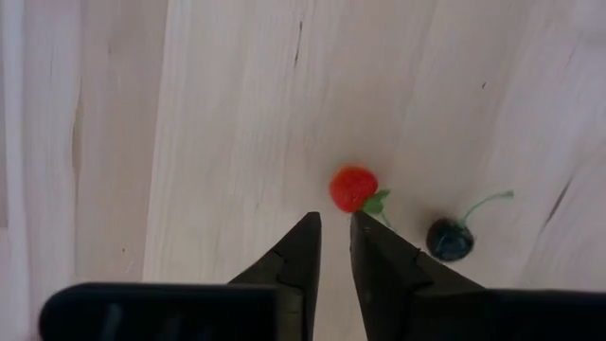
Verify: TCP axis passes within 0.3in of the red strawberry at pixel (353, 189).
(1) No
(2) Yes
1
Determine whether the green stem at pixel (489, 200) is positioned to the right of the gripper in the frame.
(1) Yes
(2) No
1
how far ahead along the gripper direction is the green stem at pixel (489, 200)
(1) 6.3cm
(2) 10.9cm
1
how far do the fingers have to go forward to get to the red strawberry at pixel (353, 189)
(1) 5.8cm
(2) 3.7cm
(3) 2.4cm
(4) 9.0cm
1
